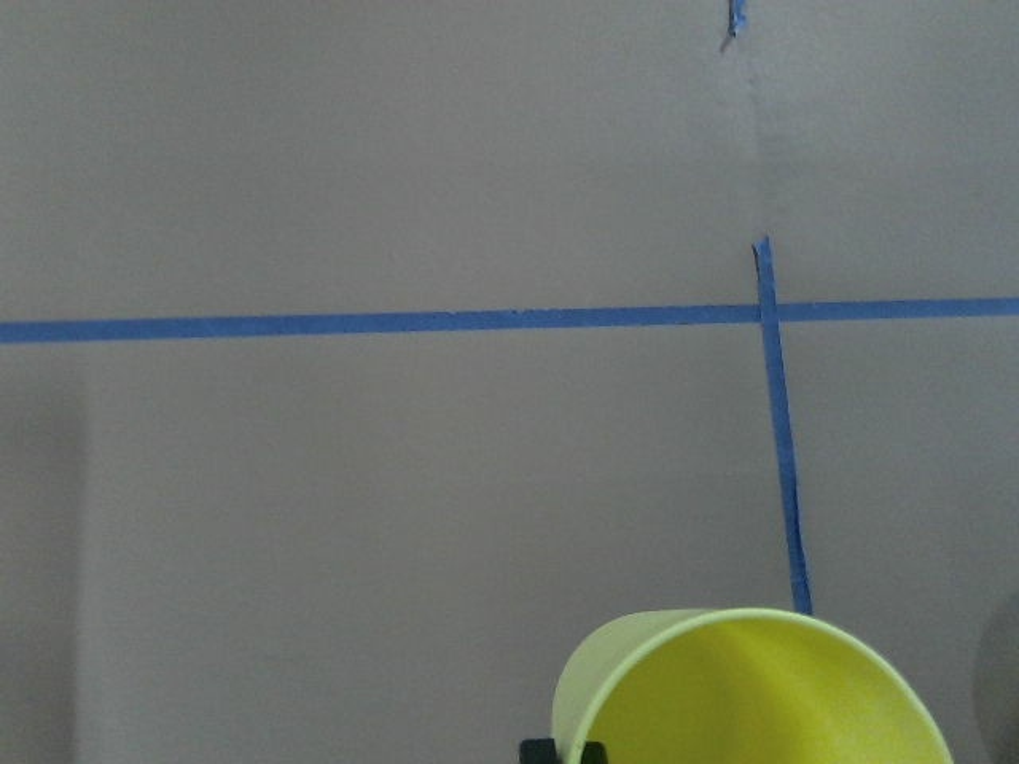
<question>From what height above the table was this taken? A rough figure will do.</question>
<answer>14 inches</answer>
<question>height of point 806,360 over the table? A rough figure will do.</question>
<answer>0 inches</answer>
